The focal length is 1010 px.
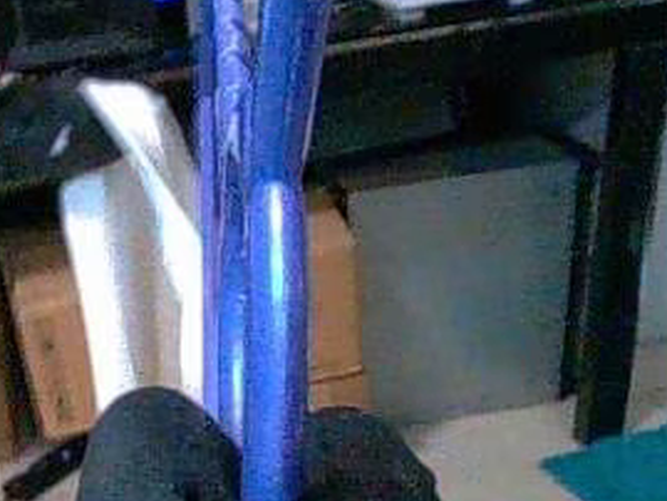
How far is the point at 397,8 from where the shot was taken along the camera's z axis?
124.7 cm

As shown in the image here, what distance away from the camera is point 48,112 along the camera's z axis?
1.016ft

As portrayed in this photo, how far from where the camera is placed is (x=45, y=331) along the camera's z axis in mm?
1251

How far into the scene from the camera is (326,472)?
3.09 inches

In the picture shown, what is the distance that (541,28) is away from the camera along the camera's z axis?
4.167 ft

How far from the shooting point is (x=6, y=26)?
914mm

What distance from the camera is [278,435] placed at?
7.4cm

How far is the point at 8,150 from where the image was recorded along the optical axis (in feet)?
1.010

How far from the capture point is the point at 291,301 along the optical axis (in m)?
0.079
